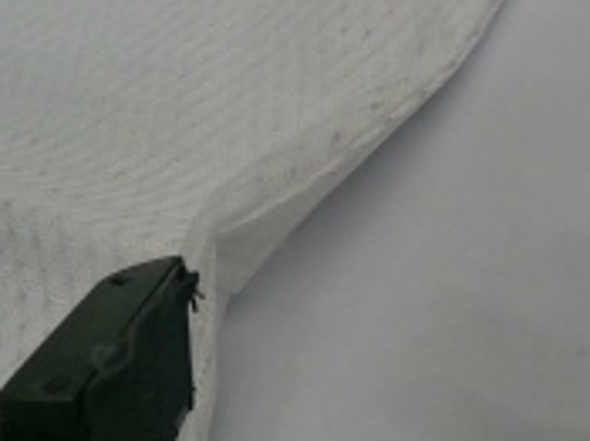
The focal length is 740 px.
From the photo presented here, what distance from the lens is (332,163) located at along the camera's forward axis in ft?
0.577

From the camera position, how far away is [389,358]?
0.502 ft

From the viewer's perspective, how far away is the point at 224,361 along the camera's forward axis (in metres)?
0.160

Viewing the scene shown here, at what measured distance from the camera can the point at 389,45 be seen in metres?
0.197

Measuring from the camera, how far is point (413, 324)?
0.156 m

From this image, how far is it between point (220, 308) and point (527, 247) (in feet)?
0.229

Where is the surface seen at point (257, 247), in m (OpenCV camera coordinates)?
(-0.008, 0.006, 0.169)

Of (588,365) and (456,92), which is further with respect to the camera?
(456,92)

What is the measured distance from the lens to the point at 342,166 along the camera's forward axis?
0.574 ft

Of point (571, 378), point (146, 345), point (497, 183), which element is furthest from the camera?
point (497, 183)

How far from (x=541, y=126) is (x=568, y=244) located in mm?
33

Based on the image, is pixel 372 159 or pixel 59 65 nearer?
pixel 372 159

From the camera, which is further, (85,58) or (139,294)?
(85,58)

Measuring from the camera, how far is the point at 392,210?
0.172 metres

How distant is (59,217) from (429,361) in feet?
0.325

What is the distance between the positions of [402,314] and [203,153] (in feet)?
0.225

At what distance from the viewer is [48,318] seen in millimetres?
173

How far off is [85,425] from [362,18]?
15.9 centimetres

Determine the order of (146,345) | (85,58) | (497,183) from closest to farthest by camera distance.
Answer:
(146,345) < (497,183) < (85,58)

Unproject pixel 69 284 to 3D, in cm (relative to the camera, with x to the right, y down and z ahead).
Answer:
(-5.3, 1.5, 17.7)

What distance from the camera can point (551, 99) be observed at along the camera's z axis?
179 mm

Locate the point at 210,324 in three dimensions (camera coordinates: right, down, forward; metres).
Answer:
(-0.018, 0.023, 0.160)

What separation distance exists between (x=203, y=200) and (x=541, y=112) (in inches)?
3.34
